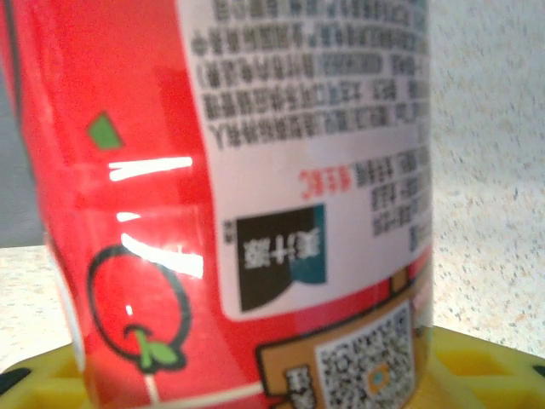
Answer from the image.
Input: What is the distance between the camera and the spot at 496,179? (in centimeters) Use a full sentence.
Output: Seen from the camera, the spot at 496,179 lies at a depth of 26.1 centimeters.
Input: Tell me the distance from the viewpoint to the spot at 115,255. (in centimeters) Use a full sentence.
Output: In this image, the depth of the spot at 115,255 is roughly 4.9 centimeters.
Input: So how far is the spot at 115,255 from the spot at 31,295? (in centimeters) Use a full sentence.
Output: The straight-line distance between the spot at 115,255 and the spot at 31,295 is 38.9 centimeters.
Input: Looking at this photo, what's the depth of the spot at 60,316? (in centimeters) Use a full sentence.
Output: The camera is separated from the spot at 60,316 by 33.7 centimeters.
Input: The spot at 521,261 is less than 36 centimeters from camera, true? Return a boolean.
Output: true
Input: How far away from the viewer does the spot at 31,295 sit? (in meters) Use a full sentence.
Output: The depth of the spot at 31,295 is 0.349 meters.
